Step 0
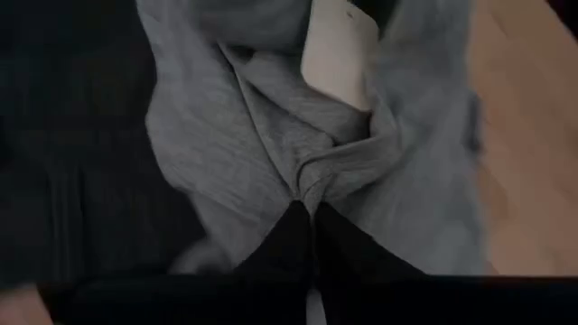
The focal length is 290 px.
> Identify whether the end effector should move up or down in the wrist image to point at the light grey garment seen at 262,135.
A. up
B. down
A
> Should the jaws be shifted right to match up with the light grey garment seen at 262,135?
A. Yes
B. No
B
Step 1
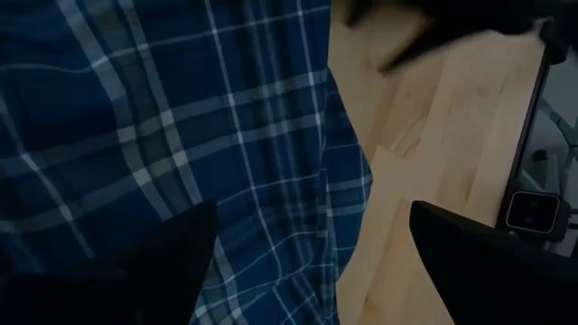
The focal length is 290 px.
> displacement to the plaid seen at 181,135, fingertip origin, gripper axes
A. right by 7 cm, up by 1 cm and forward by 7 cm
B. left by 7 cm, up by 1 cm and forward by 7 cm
B
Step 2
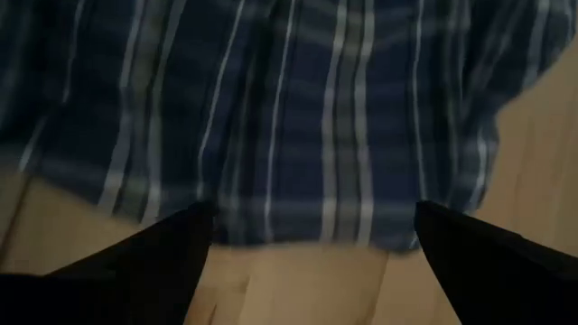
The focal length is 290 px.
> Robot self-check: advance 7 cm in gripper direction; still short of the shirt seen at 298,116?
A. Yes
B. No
A
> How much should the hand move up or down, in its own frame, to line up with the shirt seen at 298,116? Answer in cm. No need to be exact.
up by 2 cm
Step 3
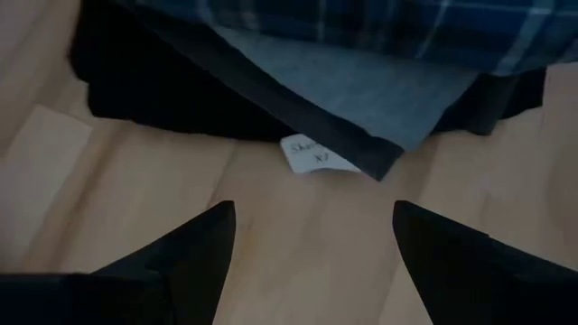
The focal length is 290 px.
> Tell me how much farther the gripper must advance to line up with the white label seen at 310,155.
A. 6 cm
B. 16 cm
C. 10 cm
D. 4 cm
C
